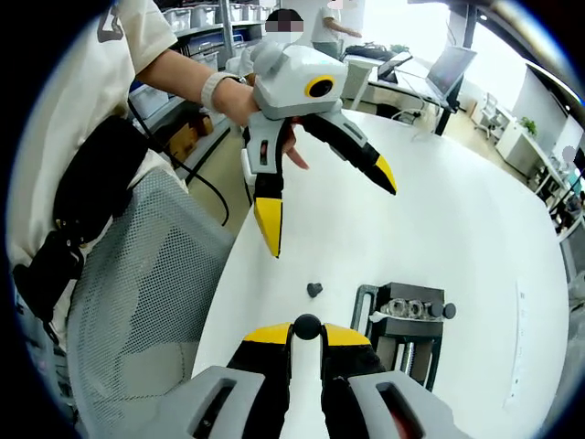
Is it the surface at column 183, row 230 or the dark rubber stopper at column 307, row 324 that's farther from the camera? The surface at column 183, row 230.
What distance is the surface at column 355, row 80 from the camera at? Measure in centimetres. 169.6 centimetres.
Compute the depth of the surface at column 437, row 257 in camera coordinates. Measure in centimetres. 25.0 centimetres.
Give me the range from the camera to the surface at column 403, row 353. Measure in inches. 6.5 inches.
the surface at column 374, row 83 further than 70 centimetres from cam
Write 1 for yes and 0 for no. 0
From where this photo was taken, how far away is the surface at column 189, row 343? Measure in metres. 0.226 metres.
